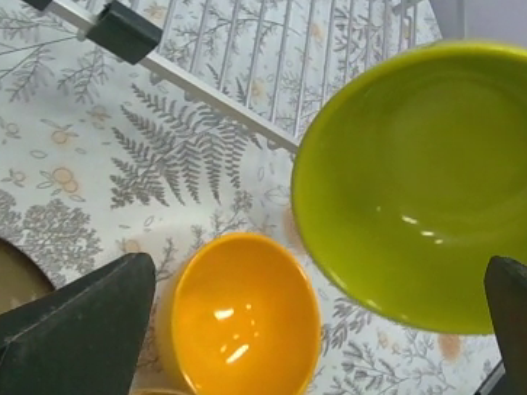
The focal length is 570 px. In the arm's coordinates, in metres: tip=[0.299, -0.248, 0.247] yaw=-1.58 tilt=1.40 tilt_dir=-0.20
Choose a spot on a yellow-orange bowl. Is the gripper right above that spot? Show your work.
Yellow-orange bowl: pixel (237, 326)
Spot straight below the gripper: (3, 360)
Gap right in the picture ≈ 0.129 m
Gap up in the picture ≈ 0.035 m
Picture right, in the arm's axes = (cos(yaw), sin(yaw)) = (cos(-1.58), sin(-1.58)) = (-0.009, -1.000)
Picture up, in the arm's axes = (-sin(yaw), cos(yaw)) = (1.000, -0.009)
Move = gap right × picture right + gap up × picture up = 0.129 × (-0.009, -1.000) + 0.035 × (1.000, -0.009) = (0.034, -0.129) m
Target = tip + move = (0.299, -0.248) + (0.034, -0.129) = (0.333, -0.377) m
Distance to move = √(0.034² + (-0.129)²) = 0.133 m
Lined up (within 0.02 m)? 0.133 ≥ 0.02, so no
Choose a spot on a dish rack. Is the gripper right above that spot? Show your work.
Dish rack: pixel (256, 5)
Spot straight below the gripper: (3, 360)
Gap right in the picture ≈ 0.130 m
Gap up in the picture ≈ 0.316 m
Picture right, in the arm's axes = (cos(yaw), sin(yaw)) = (cos(-1.58), sin(-1.58)) = (-0.009, -1.000)
Picture up, in the arm's axes = (-sin(yaw), cos(yaw)) = (1.000, -0.009)
Move = gap right × picture right + gap up × picture up = 0.130 × (-0.009, -1.000) + 0.316 × (1.000, -0.009) = (0.315, -0.133) m
Target = tip + move = (0.299, -0.248) + (0.315, -0.133) = (0.614, -0.381) m
Distance to move = √(0.315² + (-0.133)²) = 0.342 m
Lined up (within 0.02 m)? 0.342 ≥ 0.02, so no
